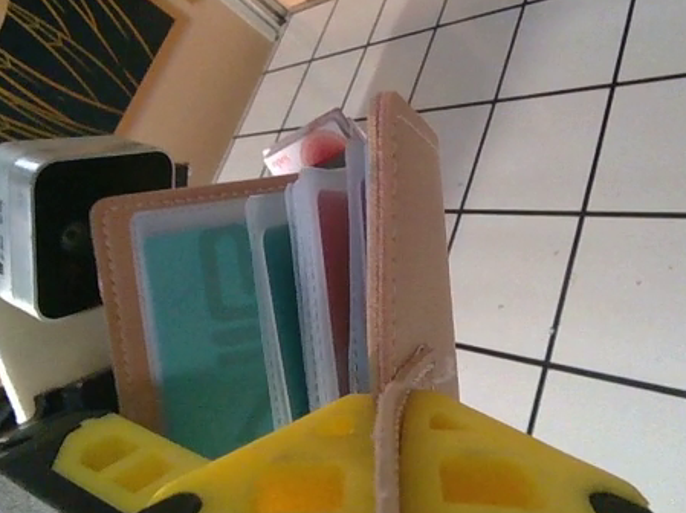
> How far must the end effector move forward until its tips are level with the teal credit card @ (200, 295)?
About 4 cm.
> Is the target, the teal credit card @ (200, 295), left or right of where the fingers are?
Left.
